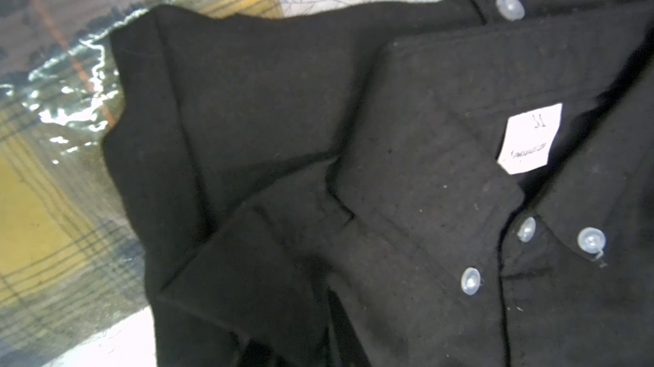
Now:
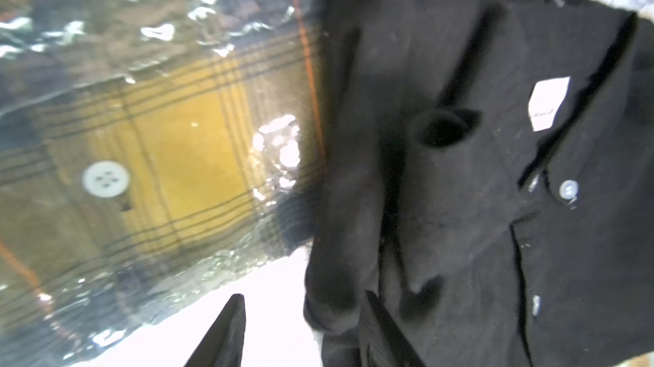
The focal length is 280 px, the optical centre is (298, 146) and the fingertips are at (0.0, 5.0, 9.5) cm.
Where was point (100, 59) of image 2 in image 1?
out of view
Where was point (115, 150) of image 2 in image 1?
out of view
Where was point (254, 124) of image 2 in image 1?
[53, 174]
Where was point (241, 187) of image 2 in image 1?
[63, 238]
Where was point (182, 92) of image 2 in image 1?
out of view
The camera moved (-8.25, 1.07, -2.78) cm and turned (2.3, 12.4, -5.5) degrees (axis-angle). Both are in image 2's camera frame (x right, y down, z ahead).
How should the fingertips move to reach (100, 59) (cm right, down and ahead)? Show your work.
Same point in image 1: out of view, so can't triangulate
Depth by eye ~ 8.2 cm
Right of the camera = (x - centre x) * depth / focal length = (100 - 298) * 8.2 / 280 = -5.8 cm
Down from the camera = (y - centre y) * depth / focal length = (59 - 146) * 8.2 / 280 = -2.5 cm
From the fingertips = (right, down, depth) - fingertips = (-5.8, -2.5, 8.2) - (0.0, 5.0, 9.5) = (-5.8, -7.5, -1.3) cm
If I closed now, would that point be between the fingertips? no
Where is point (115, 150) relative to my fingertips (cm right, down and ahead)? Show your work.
Same point in image 1: out of view, so can't triangulate
Depth by eye ~ 8.8 cm
Right of the camera = (x - centre x) * depth / focal length = (115 - 298) * 8.8 / 280 = -5.8 cm
Down from the camera = (y - centre y) * depth / focal length = (150 - 146) * 8.8 / 280 = 0.1 cm
From the fingertips = (right, down, depth) - fingertips = (-5.8, 0.1, 8.8) - (0.0, 5.0, 9.5) = (-5.8, -4.9, -0.7) cm
If I closed now, would that point be between the fingertips? no
